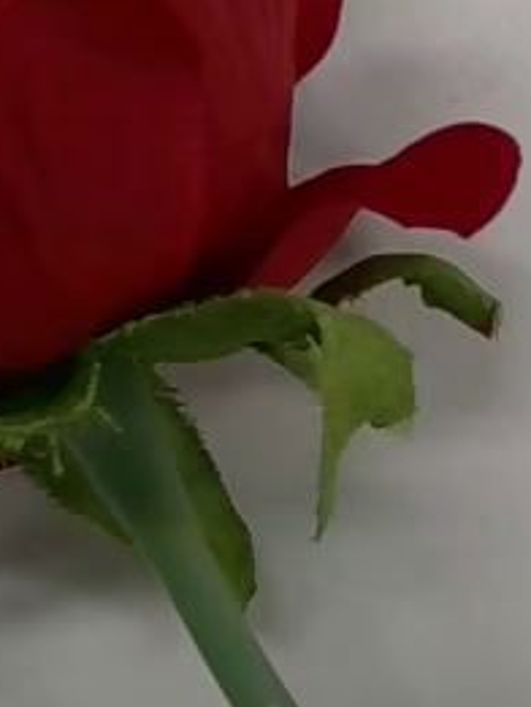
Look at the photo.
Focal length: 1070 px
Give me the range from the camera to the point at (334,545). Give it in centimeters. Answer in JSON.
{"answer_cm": 13.3}
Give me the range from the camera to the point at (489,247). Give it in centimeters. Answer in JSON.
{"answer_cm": 13.6}
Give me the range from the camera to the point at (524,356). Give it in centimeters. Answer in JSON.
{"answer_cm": 13.5}
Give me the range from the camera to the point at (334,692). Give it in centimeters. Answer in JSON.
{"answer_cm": 13.1}
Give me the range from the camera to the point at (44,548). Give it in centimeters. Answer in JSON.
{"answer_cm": 13.2}
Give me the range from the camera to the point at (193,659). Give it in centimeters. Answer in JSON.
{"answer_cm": 13.1}
